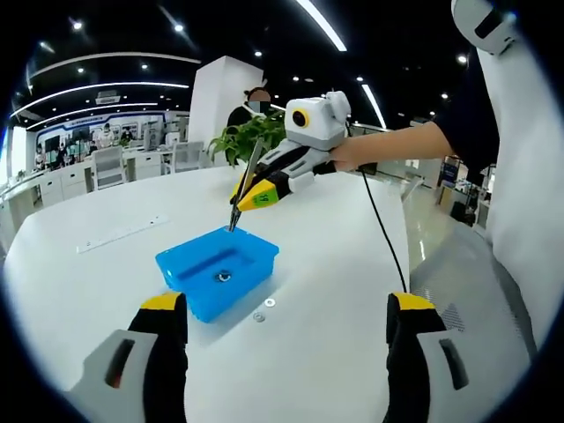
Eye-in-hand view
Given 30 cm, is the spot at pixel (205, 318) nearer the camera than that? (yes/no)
yes

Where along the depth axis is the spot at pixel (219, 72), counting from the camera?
It's roughly 248.5 cm from the lens.

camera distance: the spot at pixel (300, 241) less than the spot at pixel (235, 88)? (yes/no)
yes

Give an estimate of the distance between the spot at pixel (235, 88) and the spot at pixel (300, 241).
Around 350.7 cm.

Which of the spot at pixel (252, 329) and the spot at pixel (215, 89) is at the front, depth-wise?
It looks like the spot at pixel (252, 329) is nearer.

